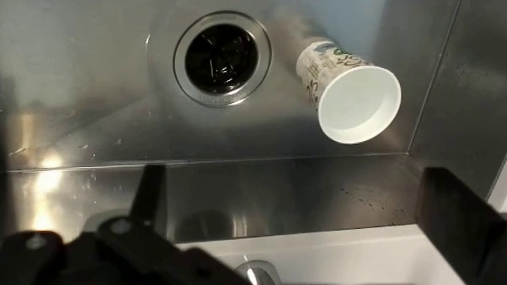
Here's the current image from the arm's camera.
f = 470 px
the patterned paper cup width (real): 0.082 metres
the patterned paper cup located at column 335, row 71 / the steel sink located at column 78, row 30 distance: 0.272 metres
lens-to-steel sink distance: 0.503 metres
